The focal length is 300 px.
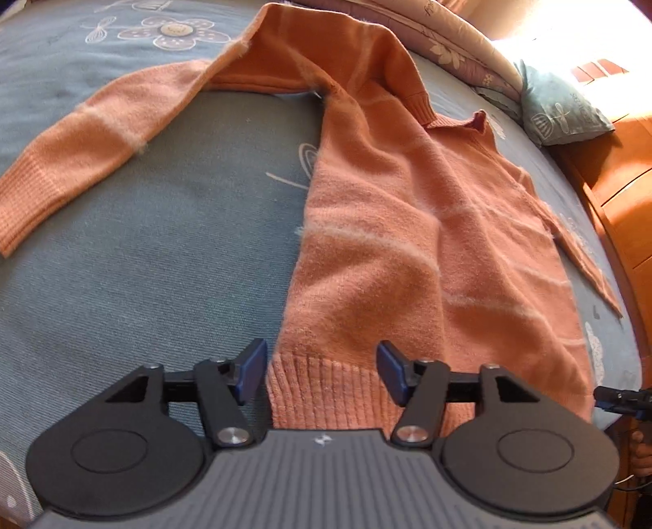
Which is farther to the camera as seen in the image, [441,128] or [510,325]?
[441,128]

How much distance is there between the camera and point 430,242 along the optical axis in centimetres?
22.0

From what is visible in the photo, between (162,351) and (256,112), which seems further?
(256,112)

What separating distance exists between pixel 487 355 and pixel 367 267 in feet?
0.447

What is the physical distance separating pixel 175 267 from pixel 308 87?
0.232 meters

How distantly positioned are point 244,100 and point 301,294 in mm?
214

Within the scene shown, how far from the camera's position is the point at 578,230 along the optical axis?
0.595 metres

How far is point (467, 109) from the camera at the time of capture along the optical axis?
0.592 metres

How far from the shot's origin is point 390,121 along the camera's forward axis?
31.5 centimetres

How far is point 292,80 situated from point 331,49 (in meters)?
0.070

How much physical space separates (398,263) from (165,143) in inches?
7.60

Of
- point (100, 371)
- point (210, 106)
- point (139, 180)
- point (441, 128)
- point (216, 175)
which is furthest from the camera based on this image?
point (441, 128)

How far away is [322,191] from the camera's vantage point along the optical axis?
0.702 ft

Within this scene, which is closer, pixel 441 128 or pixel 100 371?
pixel 100 371

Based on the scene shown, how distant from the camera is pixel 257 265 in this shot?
184 millimetres

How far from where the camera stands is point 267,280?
0.597 feet

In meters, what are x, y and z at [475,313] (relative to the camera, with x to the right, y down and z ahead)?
(0.123, 0.031, 0.221)

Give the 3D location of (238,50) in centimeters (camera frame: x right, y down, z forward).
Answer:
(-7.5, -20.0, 20.9)

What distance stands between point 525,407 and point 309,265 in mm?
138

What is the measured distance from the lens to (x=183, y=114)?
218mm

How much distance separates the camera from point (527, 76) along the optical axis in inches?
31.53

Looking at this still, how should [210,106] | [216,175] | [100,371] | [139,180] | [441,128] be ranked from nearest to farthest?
1. [100,371]
2. [139,180]
3. [216,175]
4. [210,106]
5. [441,128]

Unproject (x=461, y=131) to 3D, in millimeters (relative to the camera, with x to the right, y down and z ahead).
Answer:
(222, -228, 410)
